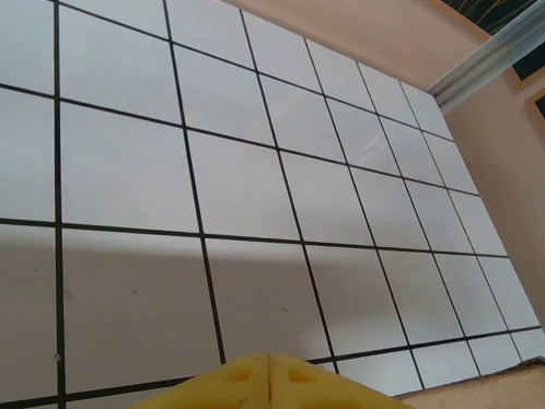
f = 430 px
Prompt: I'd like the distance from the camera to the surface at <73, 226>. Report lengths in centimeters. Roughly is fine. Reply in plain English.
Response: From the viewpoint of this photo, the surface at <73, 226> is 26 centimetres away.

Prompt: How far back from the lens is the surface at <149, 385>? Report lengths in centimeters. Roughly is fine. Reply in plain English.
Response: The camera sees the surface at <149, 385> at a depth of 24 centimetres.

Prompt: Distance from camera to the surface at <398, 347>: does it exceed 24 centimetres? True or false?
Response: True

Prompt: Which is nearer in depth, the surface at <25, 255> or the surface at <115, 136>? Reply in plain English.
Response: For the surface at <25, 255> versus the surface at <115, 136>, closer to the camera is the surface at <25, 255>.

